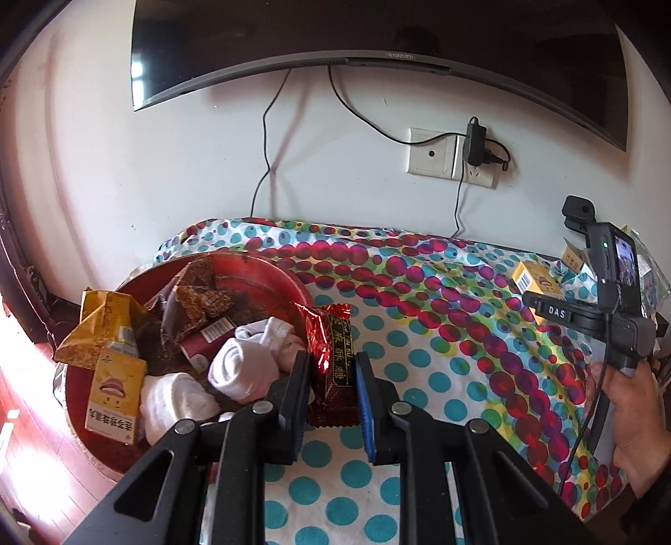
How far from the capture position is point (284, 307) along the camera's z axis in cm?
31.3

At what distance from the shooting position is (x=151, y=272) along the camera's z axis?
12.75 inches

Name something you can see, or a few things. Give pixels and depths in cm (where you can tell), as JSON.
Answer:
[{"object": "yellow box", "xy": [113, 394]}, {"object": "round red tray", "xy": [260, 281], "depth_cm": 34.5}, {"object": "wall-mounted television", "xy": [377, 37]}, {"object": "red foil snack packet", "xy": [335, 360], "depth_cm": 10.4}]

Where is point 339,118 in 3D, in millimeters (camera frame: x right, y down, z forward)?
(14, -293, 374)

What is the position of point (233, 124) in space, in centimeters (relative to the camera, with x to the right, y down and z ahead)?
(-18.8, -31.8, 39.8)

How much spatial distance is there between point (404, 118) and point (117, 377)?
1.720 feet

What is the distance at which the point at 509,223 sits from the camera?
1.392 ft

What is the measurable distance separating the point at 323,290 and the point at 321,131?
0.931ft

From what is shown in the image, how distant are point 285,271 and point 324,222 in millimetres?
229

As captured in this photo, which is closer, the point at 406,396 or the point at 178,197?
the point at 406,396

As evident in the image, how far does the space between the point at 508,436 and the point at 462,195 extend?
408 mm

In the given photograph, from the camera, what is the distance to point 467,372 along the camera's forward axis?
0.23 m

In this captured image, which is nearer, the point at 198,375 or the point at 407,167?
the point at 198,375

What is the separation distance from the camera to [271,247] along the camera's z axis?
1.407 feet

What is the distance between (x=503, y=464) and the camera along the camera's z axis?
4.4 cm

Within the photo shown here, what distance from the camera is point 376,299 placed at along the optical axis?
328 millimetres

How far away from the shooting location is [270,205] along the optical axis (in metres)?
0.50
